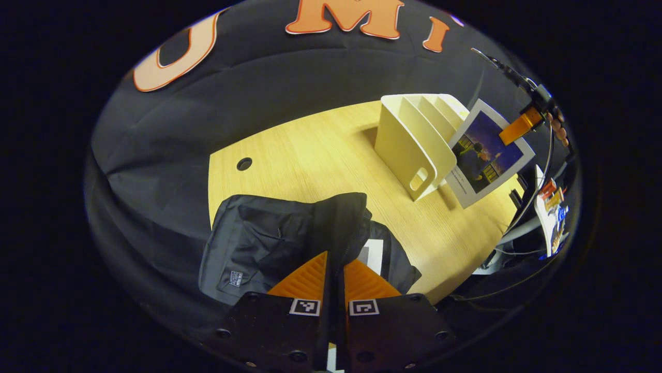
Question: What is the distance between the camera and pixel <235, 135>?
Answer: 51.7 cm

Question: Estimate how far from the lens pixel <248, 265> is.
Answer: 28.4 cm

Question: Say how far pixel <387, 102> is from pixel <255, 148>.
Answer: 47.1 cm

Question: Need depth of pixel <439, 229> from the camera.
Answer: 37.8 cm

